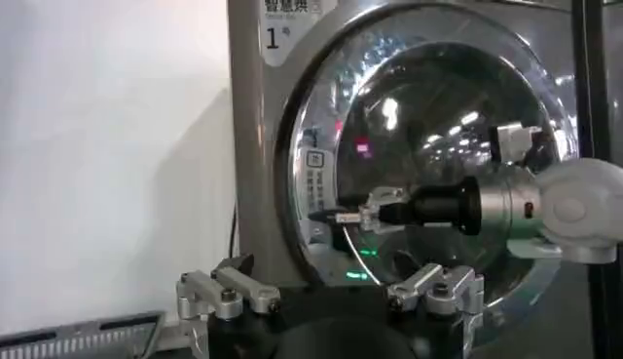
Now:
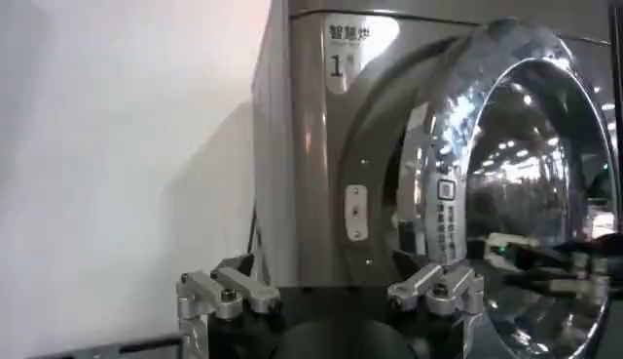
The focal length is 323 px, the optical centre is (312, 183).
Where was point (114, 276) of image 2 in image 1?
[102, 258]
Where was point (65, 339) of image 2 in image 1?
[58, 318]
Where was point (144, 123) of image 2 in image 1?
[127, 110]
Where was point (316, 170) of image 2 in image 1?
[255, 142]
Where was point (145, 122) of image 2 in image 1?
[128, 109]
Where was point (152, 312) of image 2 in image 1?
[140, 293]
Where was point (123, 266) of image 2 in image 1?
[110, 249]
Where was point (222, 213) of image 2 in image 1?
[206, 197]
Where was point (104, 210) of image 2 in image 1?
[91, 195]
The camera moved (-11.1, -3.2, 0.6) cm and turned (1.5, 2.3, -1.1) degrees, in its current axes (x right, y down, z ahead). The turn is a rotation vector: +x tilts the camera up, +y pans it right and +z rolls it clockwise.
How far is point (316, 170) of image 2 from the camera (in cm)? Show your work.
Match in image 1: (255, 142)
Lens distortion: small
With the camera's turn undone = (255, 142) rotated by (-1.5, -2.3, 1.1) degrees = (242, 149)
Disparity in x = 242 - 316 = -74 px
Pixels from centre = 242 - 312 = -70 px
Depth = (focal length * move right - pixels from centre * move ahead) / disparity = (323 * (-11.1) - (-70) * 0.6) / (-74) = (-3585.3 - (-42)) / (-74) = -3543.3 / (-74) = 47.9 cm
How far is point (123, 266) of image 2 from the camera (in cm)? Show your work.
Match in image 1: (110, 249)
Lens distortion: small
With the camera's turn undone = (110, 249) rotated by (-1.5, -2.3, 1.1) degrees = (89, 256)
Disparity in x = 89 - 123 = -34 px
Pixels from centre = 89 - 312 = -223 px
Depth = (focal length * move right - pixels from centre * move ahead) / disparity = (323 * (-11.1) - (-223) * 0.6) / (-34) = (-3585.3 - (-133.8)) / (-34) = -3451.5 / (-34) = 101.5 cm
